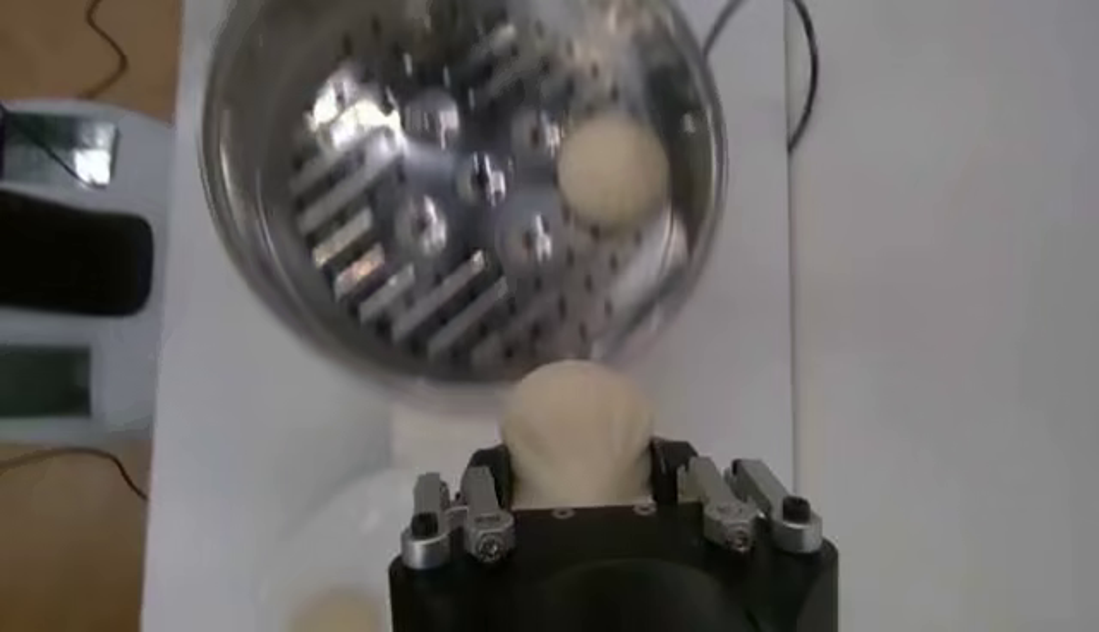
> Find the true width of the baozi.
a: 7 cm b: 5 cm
a: 7 cm
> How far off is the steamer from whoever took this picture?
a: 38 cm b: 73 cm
a: 38 cm
